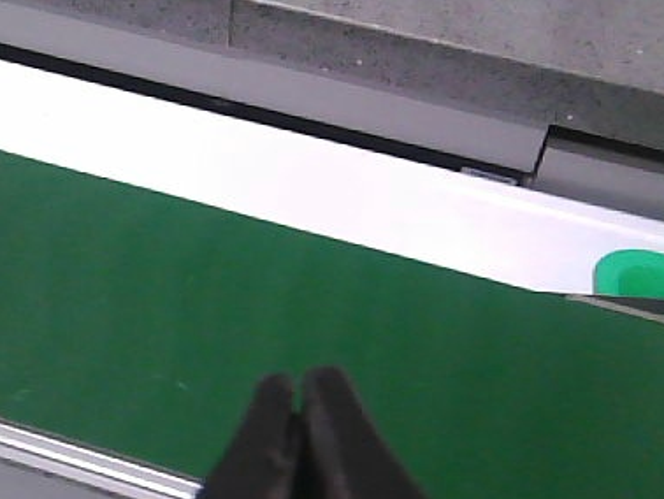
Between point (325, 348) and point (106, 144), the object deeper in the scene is point (106, 144).
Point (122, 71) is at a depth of 61.2 centimetres.
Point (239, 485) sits 8.8 centimetres from the camera.
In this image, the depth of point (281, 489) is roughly 8.7 centimetres.
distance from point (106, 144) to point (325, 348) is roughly 26.7 centimetres
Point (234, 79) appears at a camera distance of 59.4 centimetres.
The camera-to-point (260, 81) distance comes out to 59.1 centimetres.
